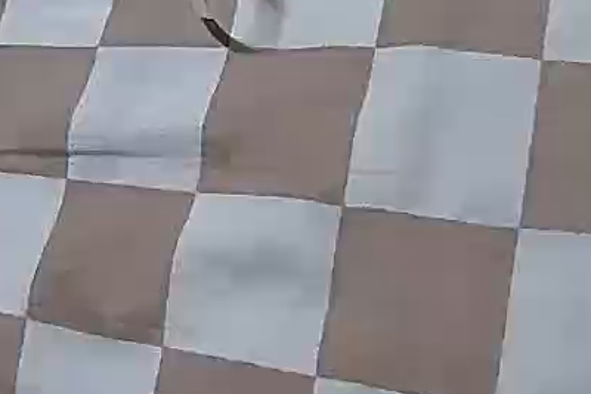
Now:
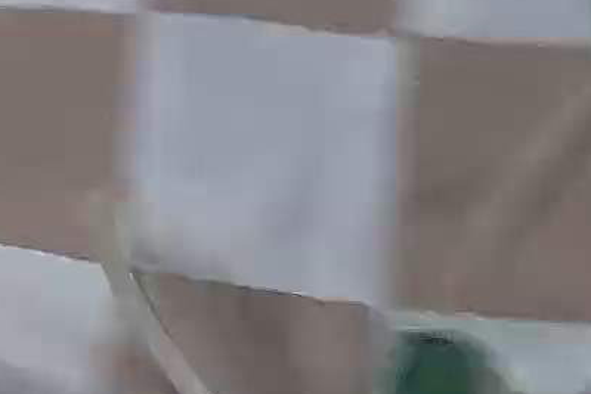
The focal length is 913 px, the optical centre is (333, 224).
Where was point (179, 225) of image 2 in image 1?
out of view
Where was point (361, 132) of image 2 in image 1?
out of view
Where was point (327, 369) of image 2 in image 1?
out of view
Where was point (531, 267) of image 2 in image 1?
out of view
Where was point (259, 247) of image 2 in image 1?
out of view
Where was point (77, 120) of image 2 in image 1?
out of view
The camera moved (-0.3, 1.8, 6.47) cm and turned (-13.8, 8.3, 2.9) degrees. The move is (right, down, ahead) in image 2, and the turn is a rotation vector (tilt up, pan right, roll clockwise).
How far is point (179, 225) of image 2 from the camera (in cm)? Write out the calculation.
Match in image 1: out of view, so can't triangulate
Depth by eye ~ 12.9 cm
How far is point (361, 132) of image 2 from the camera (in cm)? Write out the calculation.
Match in image 1: out of view, so can't triangulate
Depth by eye ~ 12.5 cm
